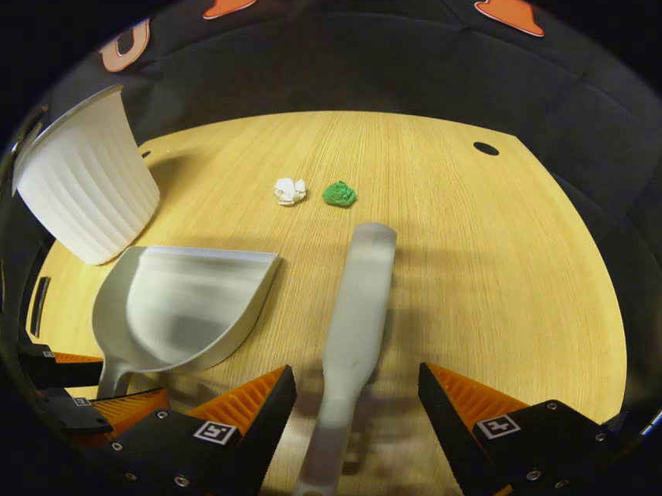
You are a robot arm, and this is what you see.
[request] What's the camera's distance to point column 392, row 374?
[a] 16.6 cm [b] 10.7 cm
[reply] a
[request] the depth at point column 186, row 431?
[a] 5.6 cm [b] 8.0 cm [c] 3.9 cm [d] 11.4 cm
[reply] a
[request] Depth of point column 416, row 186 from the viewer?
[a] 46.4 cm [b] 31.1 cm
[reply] b
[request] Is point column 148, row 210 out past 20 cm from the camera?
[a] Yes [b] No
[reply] a
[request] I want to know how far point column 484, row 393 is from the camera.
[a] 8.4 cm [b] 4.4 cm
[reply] a
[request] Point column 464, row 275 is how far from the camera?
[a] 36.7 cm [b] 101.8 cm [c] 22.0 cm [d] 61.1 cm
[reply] c
